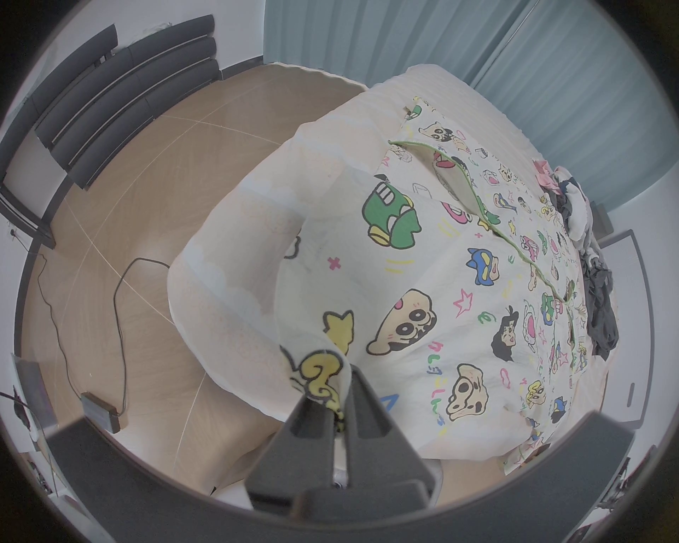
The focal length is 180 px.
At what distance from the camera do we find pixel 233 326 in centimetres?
10.3

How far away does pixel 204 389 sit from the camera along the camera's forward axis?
15.78 inches

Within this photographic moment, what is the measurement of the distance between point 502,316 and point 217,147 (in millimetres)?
1029

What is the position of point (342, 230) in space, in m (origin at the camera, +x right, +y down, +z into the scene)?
(0.002, -0.023, 0.105)

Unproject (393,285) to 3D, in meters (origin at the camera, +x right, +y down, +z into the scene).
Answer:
(0.032, 0.009, 0.107)

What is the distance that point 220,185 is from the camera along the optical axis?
22.79 inches

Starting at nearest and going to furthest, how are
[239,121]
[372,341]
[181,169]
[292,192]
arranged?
[372,341]
[292,192]
[181,169]
[239,121]

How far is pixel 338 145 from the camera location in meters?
0.17

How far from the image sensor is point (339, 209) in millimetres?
109

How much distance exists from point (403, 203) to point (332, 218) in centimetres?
5.3

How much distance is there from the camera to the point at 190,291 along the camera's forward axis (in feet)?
0.36

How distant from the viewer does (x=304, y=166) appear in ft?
0.50

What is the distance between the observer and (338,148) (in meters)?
0.17

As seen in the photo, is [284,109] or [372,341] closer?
[372,341]

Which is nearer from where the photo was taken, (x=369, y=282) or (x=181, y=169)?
(x=369, y=282)

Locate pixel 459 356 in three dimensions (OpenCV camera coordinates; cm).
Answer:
(7.9, 5.6, 10.1)

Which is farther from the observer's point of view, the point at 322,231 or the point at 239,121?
the point at 239,121

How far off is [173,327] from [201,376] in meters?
0.17

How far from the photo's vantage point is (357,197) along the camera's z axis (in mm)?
113

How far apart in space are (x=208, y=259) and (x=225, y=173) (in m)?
0.70

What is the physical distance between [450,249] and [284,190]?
13.8 centimetres

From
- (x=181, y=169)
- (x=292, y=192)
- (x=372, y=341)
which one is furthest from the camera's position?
(x=181, y=169)

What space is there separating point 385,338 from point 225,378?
0.407 ft
